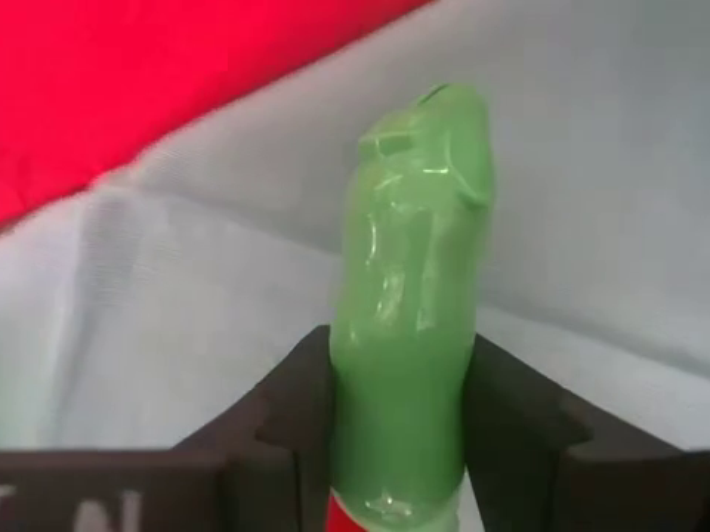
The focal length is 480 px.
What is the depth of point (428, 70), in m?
0.12
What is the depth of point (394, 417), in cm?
8.2
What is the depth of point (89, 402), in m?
0.14
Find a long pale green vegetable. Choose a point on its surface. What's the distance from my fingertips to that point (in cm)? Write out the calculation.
Where the fingertips would meet: pixel (404, 345), depth ~ 10.9 cm
Long pale green vegetable: pixel (406, 266), depth ~ 8.1 cm
Ahead = object depth - fingertip depth = 8.1 - 10.9 = -2.8 cm
Right of the fingertips ~ -0.2 cm
Down from the fingertips ~ -1.8 cm
Distance = sqrt(ahead**2 + right**2 + down**2) = sqrt((-2.8)**2 + (-0.2)**2 + (-1.8)**2) = 3.3 cm
